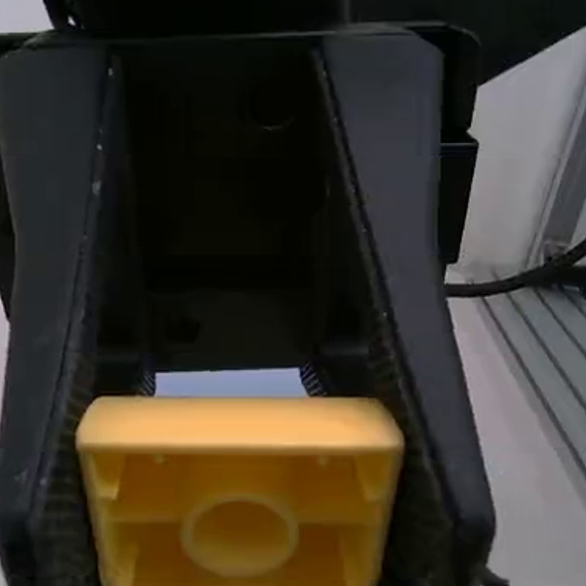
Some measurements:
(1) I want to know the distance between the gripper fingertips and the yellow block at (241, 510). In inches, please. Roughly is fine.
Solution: 1 in
